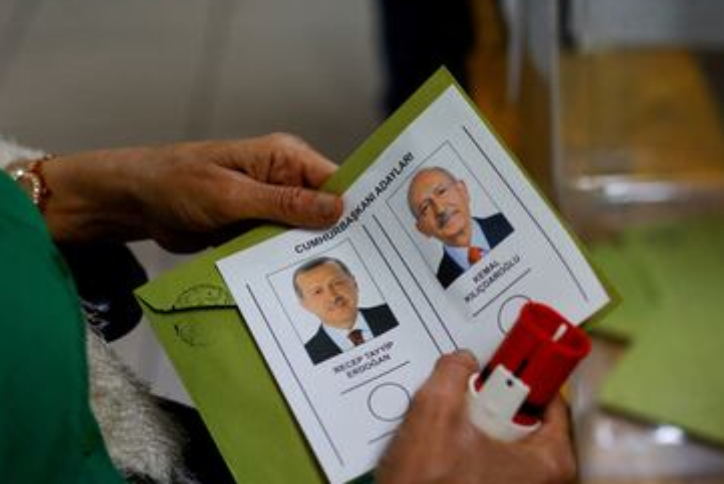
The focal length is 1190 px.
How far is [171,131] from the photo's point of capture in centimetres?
238

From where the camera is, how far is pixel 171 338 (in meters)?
0.82

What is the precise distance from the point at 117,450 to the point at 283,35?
1.99m

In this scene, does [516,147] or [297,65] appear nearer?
[516,147]

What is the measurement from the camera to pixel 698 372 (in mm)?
1303

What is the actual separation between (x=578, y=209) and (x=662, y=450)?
310mm

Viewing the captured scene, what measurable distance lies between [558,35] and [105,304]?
48cm

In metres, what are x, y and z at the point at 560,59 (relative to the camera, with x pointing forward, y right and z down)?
(1.17, 0.20, -0.18)

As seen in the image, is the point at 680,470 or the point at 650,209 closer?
the point at 680,470

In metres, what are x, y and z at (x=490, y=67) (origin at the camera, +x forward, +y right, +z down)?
(1.43, 0.15, -0.21)

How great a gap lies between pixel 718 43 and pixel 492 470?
1107 millimetres

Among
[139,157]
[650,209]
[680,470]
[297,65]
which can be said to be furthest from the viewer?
[297,65]

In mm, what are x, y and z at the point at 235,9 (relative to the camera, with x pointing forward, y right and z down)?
(2849, -294, -547)

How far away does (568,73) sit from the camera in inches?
55.5

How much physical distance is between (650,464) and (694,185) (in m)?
0.47

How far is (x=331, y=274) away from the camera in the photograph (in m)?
0.81

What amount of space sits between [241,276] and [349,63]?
1.84 m

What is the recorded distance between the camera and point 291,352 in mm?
790

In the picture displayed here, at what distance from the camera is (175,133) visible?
2.37m

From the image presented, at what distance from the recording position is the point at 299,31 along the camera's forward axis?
2739 millimetres

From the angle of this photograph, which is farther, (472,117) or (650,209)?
(650,209)

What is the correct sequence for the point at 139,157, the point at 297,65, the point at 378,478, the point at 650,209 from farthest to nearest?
the point at 297,65
the point at 650,209
the point at 139,157
the point at 378,478

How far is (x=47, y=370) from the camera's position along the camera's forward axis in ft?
2.07
